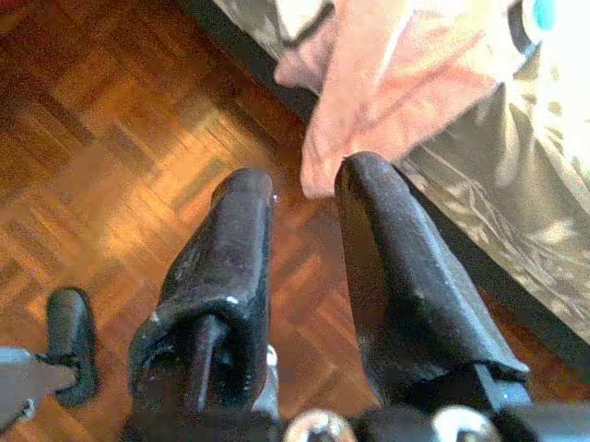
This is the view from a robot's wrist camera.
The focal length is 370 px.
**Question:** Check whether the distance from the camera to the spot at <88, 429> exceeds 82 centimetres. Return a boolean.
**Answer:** false

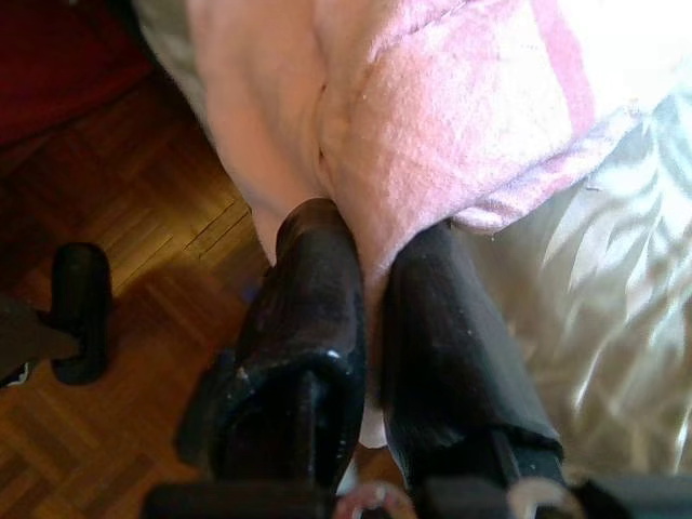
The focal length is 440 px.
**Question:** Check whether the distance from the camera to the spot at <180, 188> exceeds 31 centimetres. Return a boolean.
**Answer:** true

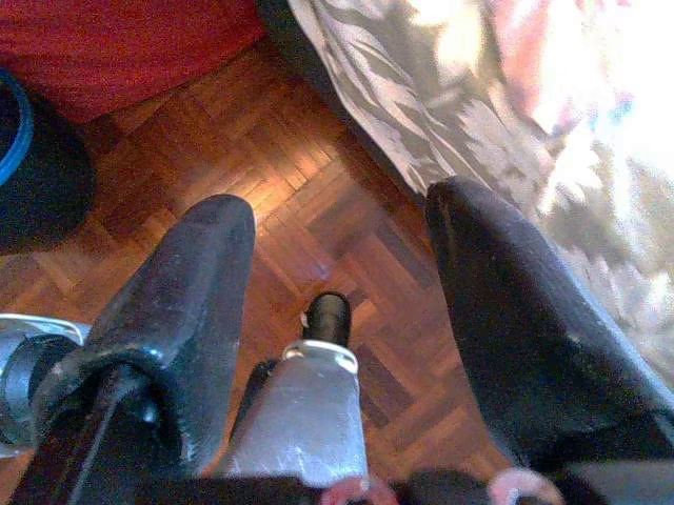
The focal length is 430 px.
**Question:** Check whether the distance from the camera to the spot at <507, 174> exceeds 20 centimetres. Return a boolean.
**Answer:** true

